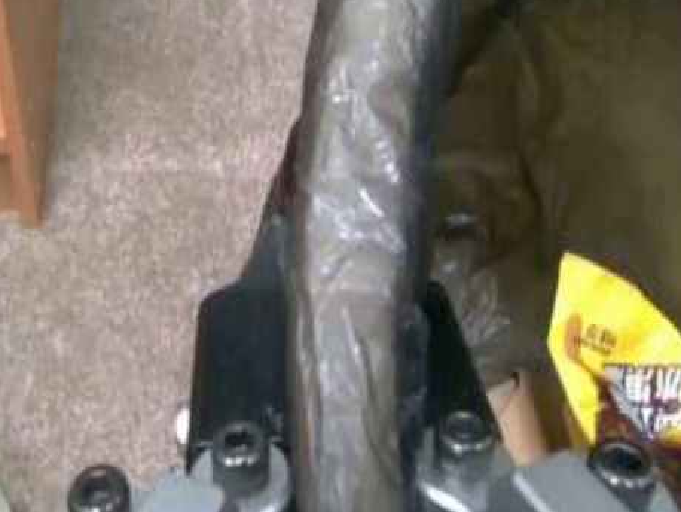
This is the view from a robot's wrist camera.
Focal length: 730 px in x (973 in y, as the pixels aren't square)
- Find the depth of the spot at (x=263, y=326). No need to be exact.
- About 12 cm.
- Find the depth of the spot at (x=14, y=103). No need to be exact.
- About 46 cm.
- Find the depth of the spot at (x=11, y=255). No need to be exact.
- About 51 cm.
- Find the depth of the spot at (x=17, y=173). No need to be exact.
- About 49 cm.
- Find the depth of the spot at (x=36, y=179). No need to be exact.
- About 52 cm.
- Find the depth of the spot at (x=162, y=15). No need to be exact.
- About 67 cm.
